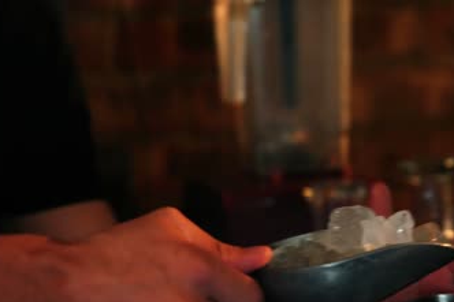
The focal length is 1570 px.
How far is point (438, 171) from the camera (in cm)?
175.8
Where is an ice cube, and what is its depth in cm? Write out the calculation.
Location: (348, 227)
Opposite edges: (334, 249), (360, 205)
Apparent size = sqrt((360 - 334)^2 + (249 - 205)^2) = 51 px
True size ≈ 3.9 cm
Distance from the camera = focal length * true size / apparent size = 1570 * 3.9 / 51 = 120.1 cm
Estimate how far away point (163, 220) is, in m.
1.219
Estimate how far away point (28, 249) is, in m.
1.278
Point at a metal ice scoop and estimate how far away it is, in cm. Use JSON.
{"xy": [345, 276], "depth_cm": 116.3}
